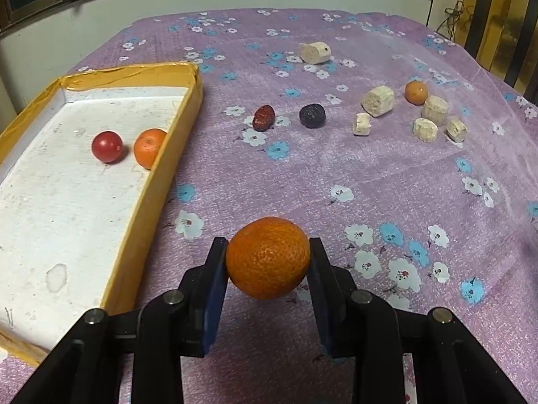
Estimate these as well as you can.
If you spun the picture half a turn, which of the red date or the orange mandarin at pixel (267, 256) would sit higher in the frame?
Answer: the orange mandarin
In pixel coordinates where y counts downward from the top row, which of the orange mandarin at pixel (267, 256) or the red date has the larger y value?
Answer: the orange mandarin
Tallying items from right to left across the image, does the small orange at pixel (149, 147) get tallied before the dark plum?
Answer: no
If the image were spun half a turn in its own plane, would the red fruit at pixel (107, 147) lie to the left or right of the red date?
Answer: right
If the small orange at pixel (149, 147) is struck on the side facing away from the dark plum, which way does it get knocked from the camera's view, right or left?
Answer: right
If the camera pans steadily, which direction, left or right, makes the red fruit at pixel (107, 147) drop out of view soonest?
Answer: right
